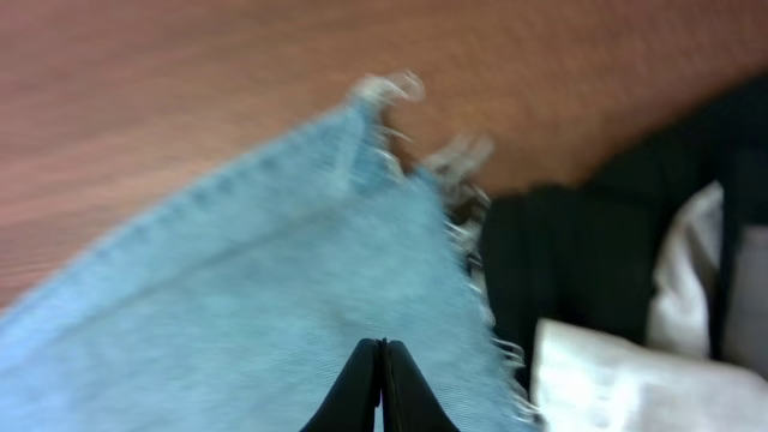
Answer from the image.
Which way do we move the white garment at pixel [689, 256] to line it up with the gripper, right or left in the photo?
left

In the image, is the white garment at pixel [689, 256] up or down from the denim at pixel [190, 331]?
up

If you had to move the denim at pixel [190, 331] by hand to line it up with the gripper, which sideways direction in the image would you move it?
right

